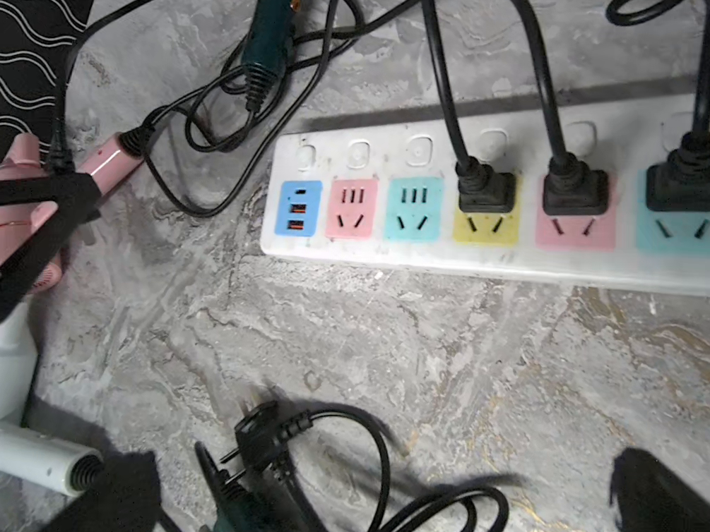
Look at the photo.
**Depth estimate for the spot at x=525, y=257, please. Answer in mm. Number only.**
217

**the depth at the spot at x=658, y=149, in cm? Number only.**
19.0

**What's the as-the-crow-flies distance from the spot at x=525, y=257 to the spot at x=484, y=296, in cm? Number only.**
4.6

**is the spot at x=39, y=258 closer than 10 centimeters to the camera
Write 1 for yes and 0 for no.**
0

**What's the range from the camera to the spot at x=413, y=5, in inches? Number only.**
12.2

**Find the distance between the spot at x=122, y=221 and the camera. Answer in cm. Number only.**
46.6

